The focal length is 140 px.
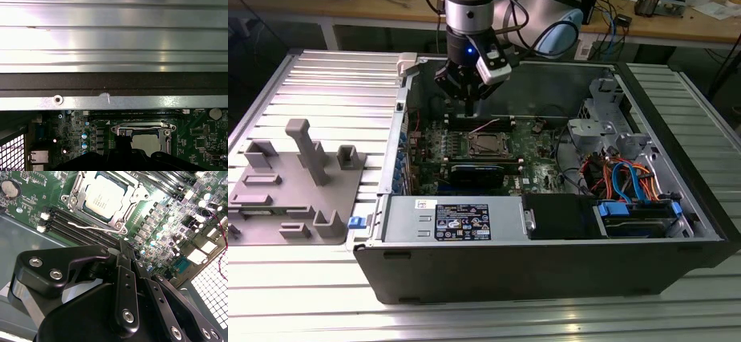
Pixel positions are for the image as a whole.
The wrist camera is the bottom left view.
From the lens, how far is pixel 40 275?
0.07 m

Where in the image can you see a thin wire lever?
(86, 227)

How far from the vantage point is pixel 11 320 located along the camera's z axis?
107 mm

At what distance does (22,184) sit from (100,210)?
0.11 metres

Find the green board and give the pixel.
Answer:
(32, 203)

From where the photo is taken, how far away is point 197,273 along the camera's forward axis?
0.20 metres

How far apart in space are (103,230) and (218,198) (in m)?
0.16

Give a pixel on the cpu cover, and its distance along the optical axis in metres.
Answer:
(133, 198), 0.182 metres

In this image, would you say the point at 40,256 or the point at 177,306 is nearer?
the point at 40,256

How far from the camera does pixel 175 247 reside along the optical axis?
0.721 ft

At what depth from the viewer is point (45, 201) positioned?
7.60 inches

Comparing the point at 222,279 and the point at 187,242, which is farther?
the point at 187,242

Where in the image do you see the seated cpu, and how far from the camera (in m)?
(104, 196), 0.179 m

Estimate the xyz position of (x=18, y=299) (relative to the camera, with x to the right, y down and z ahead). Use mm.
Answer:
(-51, 23, 75)

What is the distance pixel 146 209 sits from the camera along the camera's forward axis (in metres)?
0.19

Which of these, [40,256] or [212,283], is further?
[212,283]

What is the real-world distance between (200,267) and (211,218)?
70mm

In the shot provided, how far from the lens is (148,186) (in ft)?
0.59

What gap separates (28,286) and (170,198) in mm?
189

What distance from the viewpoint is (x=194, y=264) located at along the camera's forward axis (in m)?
0.21

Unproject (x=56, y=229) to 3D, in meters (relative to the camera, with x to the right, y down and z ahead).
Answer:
(-0.085, -0.038, 0.209)
